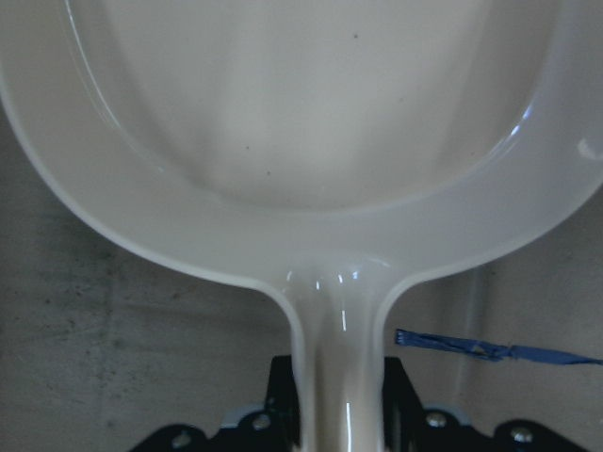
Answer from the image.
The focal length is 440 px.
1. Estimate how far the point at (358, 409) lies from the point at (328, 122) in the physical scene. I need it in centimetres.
Straight line: 11.5 cm.
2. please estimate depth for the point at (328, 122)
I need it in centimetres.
It's about 18.9 cm away.
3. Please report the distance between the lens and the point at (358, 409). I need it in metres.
The depth is 0.135 m.
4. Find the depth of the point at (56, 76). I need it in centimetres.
The depth is 16.5 cm.
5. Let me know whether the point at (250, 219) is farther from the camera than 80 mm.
Yes.
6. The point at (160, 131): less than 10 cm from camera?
No.
